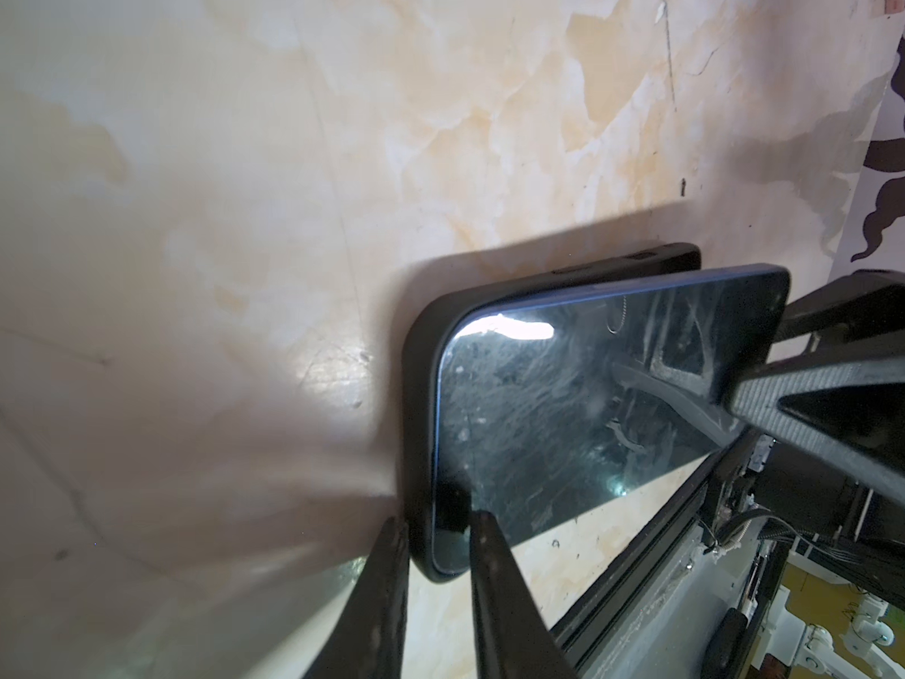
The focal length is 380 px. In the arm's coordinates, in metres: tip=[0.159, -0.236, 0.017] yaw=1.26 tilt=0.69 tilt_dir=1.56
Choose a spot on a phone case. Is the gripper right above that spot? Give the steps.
Phone case: at (420, 364)
Going straight down, the gripper lands at: (433, 543)
Error right in the image ≈ -0.002 m
Error up in the image ≈ 0.045 m
Image right, in the arm's axes = (cos(yaw), sin(yaw)) = (cos(1.26), sin(1.26)) = (0.306, 0.952)
Image up, in the arm's axes = (-sin(yaw), cos(yaw)) = (-0.952, 0.306)
Move = error right × image right + error up × image up = -0.002 × (0.306, 0.952) + 0.045 × (-0.952, 0.306) = (-0.043, 0.012) m
New position = tip + move = (0.159, -0.236) + (-0.043, 0.012) = (0.116, -0.224) m
Length of the move = √((-0.043)² + 0.012²) = 0.045 m
Lined up (within 0.02 m)? 0.045 ≥ 0.02, so no
